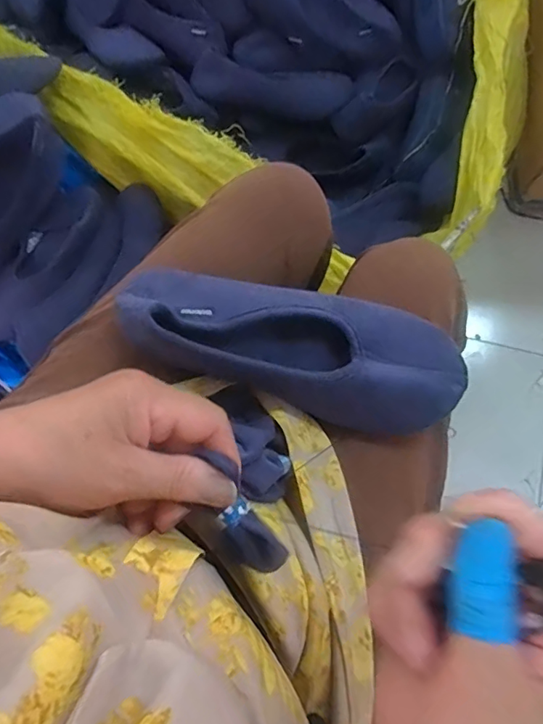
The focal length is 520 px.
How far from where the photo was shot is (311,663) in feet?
1.002

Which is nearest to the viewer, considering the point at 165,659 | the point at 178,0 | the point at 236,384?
the point at 165,659

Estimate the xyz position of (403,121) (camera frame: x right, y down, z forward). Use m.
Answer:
(0.220, -0.402, 0.866)

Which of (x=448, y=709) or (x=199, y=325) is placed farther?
(x=199, y=325)

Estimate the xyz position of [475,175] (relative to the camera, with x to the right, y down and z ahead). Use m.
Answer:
(0.295, -0.271, 0.752)

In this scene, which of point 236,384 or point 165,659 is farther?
point 236,384

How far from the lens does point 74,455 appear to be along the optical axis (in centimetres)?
23.7

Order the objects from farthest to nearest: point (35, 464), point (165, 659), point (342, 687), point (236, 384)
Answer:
point (236, 384) → point (342, 687) → point (35, 464) → point (165, 659)

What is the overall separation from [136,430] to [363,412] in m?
0.179

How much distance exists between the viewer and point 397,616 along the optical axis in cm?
20.6

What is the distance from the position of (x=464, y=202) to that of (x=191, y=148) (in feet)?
1.307

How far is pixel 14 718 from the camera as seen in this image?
0.140m

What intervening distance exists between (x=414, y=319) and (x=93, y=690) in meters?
0.312

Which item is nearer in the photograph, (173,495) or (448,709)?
(448,709)

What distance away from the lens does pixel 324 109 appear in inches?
33.31

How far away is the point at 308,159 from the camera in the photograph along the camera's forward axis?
0.879 metres

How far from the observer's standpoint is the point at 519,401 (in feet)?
2.999

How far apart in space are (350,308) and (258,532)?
0.185 metres

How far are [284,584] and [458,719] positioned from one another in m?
0.146

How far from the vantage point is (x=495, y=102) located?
743mm

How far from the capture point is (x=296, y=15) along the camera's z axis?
2.752 ft

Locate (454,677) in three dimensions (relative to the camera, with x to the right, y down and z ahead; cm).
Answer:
(6.7, 11.5, 18.8)

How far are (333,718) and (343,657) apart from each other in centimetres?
3.3
